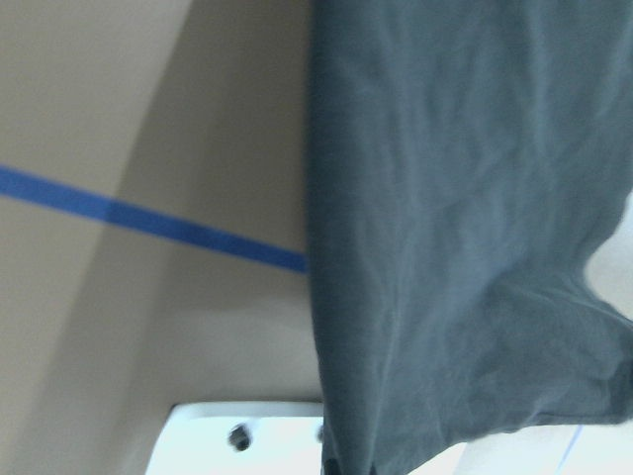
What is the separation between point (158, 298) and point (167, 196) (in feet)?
0.146

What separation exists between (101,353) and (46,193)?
70mm

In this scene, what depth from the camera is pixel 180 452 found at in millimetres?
223

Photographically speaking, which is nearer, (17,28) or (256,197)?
(17,28)

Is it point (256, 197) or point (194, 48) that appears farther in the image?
point (256, 197)

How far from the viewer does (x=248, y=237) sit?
207 millimetres

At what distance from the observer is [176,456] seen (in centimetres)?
22.3

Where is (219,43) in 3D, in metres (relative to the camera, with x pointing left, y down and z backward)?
(0.038, -0.076, -0.177)

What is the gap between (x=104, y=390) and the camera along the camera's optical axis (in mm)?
196

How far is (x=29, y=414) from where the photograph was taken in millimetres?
182

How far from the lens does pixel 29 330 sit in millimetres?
173

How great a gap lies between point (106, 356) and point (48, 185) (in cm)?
7.4

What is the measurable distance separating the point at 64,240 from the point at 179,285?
0.159 feet

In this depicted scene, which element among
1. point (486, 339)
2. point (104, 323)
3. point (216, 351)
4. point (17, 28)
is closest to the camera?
point (17, 28)

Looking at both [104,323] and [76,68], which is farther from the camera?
[104,323]

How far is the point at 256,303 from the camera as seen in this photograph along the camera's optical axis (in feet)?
0.723

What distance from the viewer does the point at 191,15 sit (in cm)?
16.8

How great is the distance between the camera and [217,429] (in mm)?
229

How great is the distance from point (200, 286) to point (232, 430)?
83 millimetres

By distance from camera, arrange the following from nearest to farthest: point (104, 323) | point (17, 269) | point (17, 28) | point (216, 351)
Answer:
point (17, 28) < point (17, 269) < point (104, 323) < point (216, 351)

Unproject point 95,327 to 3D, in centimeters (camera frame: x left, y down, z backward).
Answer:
(8.9, 3.5, -18.6)

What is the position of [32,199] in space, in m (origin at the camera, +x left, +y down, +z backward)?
(0.100, -0.014, -0.161)
